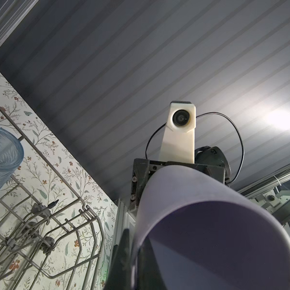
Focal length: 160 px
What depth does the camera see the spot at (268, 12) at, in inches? 20.4 inches
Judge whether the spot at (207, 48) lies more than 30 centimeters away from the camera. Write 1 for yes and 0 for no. 1
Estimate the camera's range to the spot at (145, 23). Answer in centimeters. 51.2 centimeters
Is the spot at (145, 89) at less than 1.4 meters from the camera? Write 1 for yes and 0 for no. 1
